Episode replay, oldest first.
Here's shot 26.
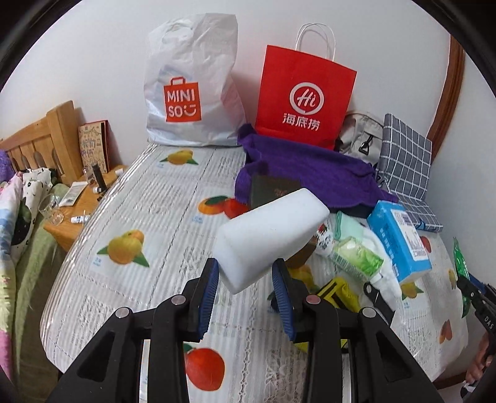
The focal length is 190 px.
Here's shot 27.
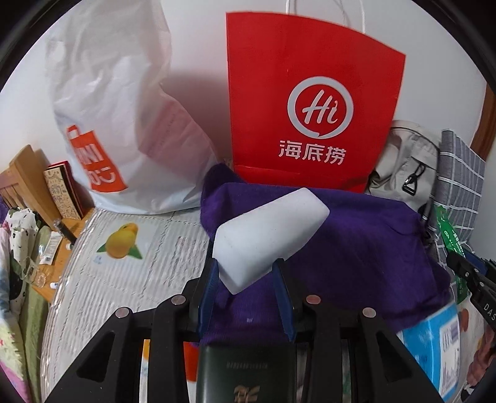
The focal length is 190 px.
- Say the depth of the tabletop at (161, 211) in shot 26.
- I'd estimate 11.5 inches.
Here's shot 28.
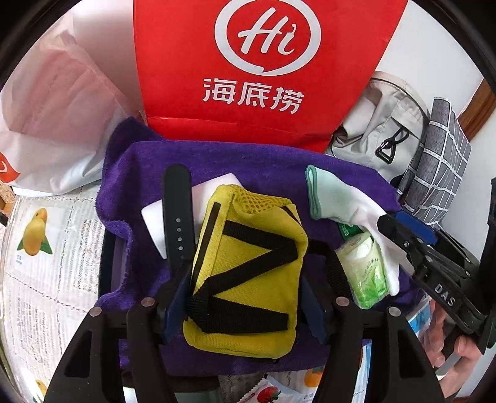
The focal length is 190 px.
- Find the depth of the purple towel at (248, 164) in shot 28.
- Approximately 8.1 inches.
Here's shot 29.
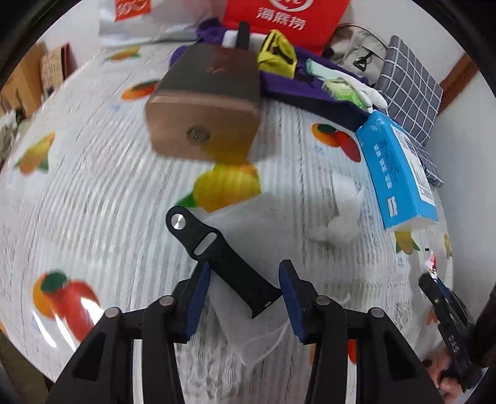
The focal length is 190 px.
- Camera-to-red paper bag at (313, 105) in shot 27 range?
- 7.5 inches, roughly.
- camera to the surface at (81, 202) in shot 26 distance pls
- It's 19.1 inches away.
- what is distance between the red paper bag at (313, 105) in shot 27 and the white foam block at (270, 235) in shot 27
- Straight line: 7.0 inches.
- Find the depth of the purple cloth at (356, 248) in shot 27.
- 9.5 inches from the camera.
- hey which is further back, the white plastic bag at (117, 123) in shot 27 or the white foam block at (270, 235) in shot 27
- My answer is the white plastic bag.
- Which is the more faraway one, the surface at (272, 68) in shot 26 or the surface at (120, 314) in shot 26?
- I think the surface at (272, 68) in shot 26.
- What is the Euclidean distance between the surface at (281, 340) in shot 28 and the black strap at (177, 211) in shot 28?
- They're about 4.0 inches apart.
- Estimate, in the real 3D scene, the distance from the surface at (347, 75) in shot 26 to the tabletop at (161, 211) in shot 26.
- Best guess: 19.9 inches.
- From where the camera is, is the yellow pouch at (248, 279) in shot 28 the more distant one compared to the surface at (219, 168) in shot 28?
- nope
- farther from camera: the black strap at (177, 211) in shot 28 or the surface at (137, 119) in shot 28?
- It's the surface at (137, 119) in shot 28.
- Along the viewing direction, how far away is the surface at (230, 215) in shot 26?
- Looks like 12.0 inches.
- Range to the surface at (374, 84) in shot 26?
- It's roughly 15.6 inches from the lens.
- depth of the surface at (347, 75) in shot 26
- Close to 12.4 inches.
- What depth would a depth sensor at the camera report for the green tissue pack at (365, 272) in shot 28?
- Approximately 6.4 inches.
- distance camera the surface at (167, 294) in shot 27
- I'd say 8.0 inches.
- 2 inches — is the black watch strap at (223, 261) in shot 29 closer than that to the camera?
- nope
